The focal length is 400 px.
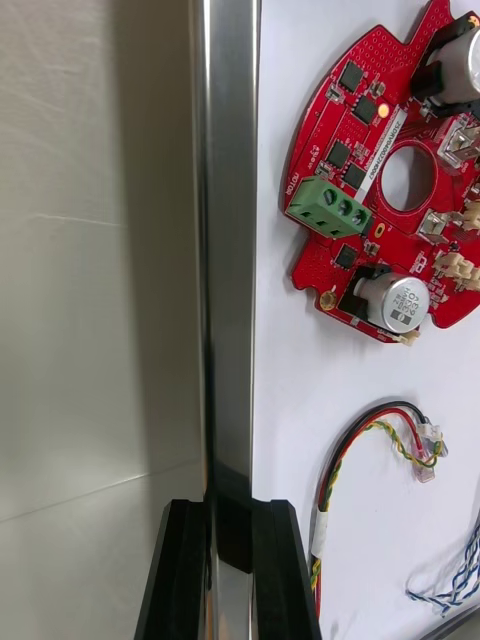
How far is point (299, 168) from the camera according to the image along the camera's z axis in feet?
0.37

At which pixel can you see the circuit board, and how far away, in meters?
(389,179), 0.130 meters

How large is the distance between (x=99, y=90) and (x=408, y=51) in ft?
0.30

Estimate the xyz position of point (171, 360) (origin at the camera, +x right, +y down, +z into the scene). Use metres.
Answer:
(-0.016, 0.011, 0.105)

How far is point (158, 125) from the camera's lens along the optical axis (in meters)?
0.09

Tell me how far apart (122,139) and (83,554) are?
0.11 meters

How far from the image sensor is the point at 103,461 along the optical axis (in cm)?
10.5

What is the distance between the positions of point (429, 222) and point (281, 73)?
0.07 metres

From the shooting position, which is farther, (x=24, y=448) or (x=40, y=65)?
(x=24, y=448)

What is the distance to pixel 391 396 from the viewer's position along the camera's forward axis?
0.541ft

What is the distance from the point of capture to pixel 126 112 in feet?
0.27

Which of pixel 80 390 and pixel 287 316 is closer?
pixel 80 390

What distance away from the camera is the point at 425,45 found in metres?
0.12

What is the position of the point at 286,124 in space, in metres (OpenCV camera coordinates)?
(0.015, -0.054, 0.109)

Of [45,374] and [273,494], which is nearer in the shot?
[45,374]

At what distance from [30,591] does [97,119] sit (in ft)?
0.40

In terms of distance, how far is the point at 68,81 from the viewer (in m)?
0.08

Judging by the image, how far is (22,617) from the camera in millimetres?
108
